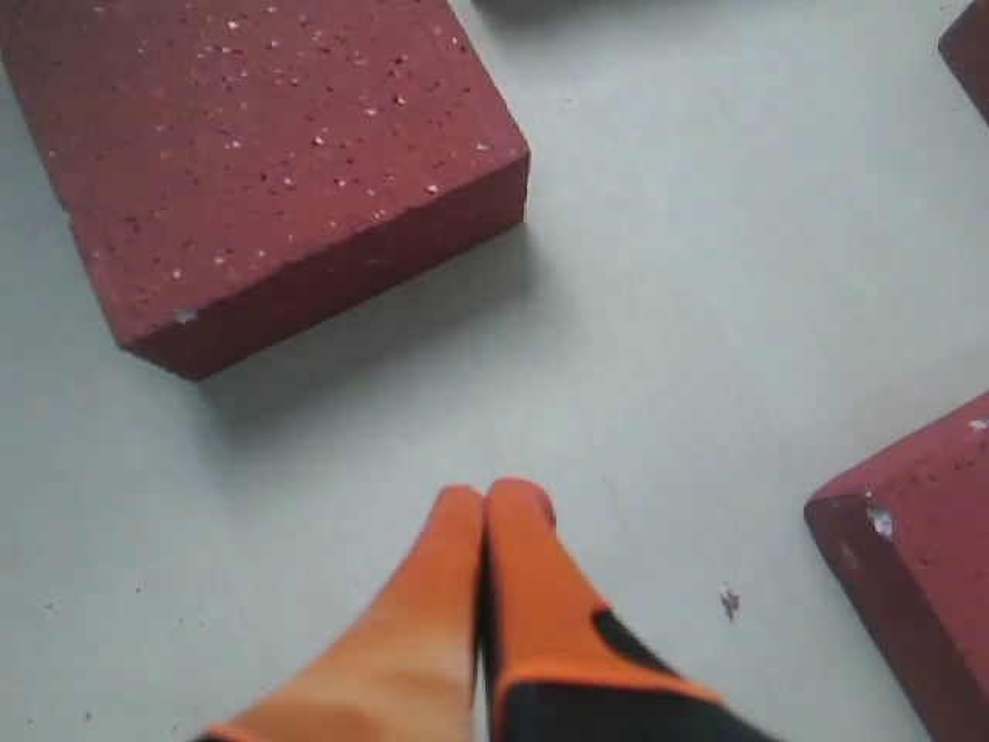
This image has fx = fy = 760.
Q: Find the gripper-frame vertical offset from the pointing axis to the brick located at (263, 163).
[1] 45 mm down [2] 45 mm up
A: 2
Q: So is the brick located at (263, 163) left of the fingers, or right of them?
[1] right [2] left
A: 2
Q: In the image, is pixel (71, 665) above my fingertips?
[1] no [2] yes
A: 1
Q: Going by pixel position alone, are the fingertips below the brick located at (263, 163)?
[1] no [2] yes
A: 2
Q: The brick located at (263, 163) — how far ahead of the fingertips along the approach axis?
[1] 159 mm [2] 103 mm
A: 2
